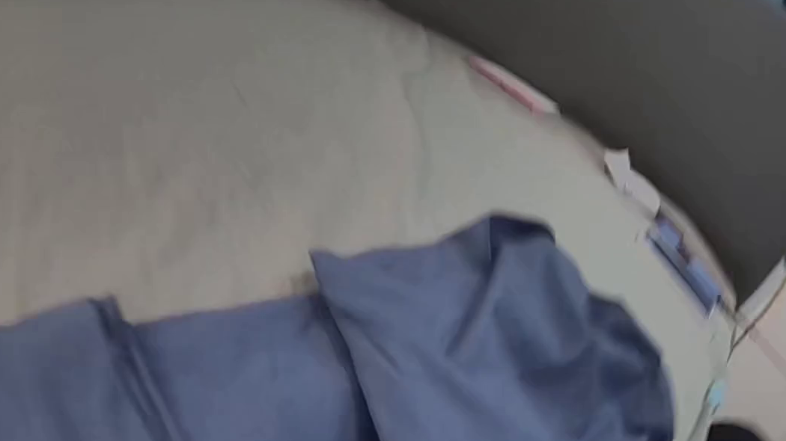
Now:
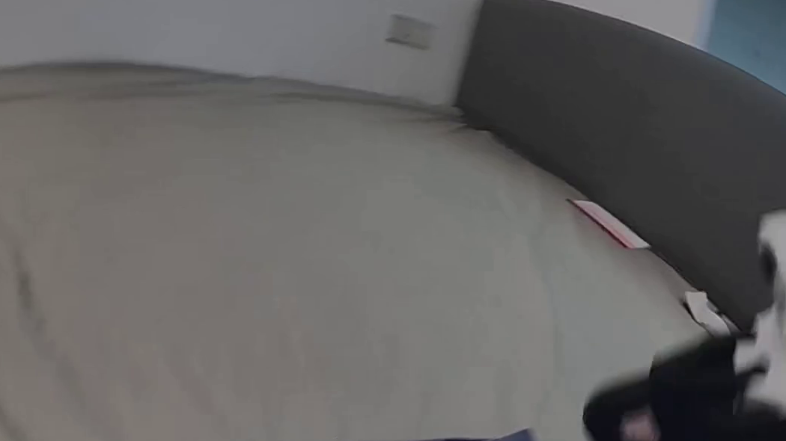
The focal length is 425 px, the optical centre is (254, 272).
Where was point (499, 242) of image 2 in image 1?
[361, 78]
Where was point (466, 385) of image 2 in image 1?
[266, 214]
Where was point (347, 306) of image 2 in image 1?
[111, 129]
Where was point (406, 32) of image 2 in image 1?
out of view
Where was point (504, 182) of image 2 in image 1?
[384, 36]
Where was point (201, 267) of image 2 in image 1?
out of view
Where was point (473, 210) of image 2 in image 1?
[334, 51]
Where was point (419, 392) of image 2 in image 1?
[183, 221]
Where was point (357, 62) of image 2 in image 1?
out of view
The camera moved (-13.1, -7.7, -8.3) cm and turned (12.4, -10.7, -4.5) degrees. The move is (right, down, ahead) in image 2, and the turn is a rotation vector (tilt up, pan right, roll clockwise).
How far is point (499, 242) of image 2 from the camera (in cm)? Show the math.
Same point in image 1: (361, 78)
Lens distortion: too large to triangulate
Estimated depth ≈ 58.0 cm
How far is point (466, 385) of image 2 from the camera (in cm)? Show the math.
Same point in image 1: (266, 214)
Lens distortion: too large to triangulate
Estimated depth ≈ 33.9 cm
